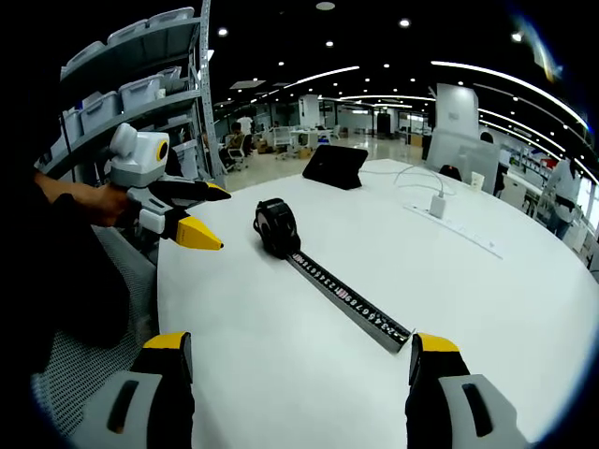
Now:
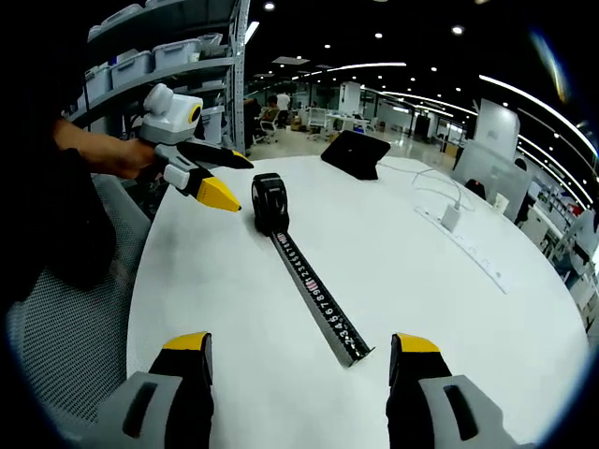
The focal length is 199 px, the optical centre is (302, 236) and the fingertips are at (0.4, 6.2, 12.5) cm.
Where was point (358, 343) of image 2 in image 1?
[399, 330]
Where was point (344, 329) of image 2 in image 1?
[384, 322]
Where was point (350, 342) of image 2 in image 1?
[392, 332]
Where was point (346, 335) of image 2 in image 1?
[387, 327]
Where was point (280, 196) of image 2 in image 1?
[290, 219]
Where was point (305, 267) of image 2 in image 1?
[330, 279]
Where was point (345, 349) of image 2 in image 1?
[391, 338]
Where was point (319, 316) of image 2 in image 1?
[359, 318]
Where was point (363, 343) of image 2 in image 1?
[403, 329]
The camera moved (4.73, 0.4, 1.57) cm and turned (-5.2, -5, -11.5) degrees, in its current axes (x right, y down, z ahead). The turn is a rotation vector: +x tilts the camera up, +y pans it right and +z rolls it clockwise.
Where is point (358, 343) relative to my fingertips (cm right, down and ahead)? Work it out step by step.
Match in image 1: (399, 330)
Lens distortion: too large to triangulate
Depth by eye ≈ 16.8 cm
Right of the camera ≈ 5.4 cm
Down from the camera ≈ 10.4 cm
Offset = (right, down, depth) - fingertips = (5.4, 10.4, 16.8) - (0.4, 6.2, 12.5) = (5.0, 4.2, 4.3) cm
Between the fingers? no
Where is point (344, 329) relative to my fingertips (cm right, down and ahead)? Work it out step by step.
Match in image 1: (384, 322)
Lens distortion: too large to triangulate
Depth by eye ≈ 18.2 cm
Right of the camera ≈ 4.3 cm
Down from the camera ≈ 9.4 cm
Offset = (right, down, depth) - fingertips = (4.3, 9.4, 18.2) - (0.4, 6.2, 12.5) = (3.9, 3.2, 5.7) cm
Between the fingers? no
